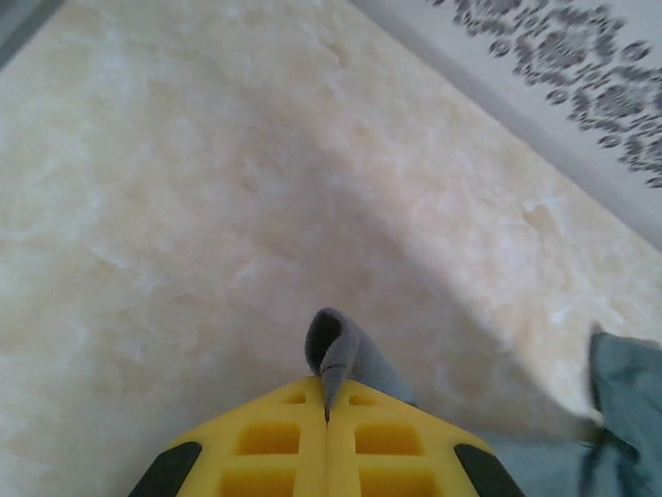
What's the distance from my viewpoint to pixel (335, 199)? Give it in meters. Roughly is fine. roughly 0.28 meters
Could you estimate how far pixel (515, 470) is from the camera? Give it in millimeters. roughly 291 millimeters
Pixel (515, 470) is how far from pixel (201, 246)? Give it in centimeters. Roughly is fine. roughly 27 centimeters
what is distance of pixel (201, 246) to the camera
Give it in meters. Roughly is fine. roughly 0.24 meters
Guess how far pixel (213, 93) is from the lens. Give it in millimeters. roughly 260 millimeters
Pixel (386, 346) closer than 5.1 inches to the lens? no
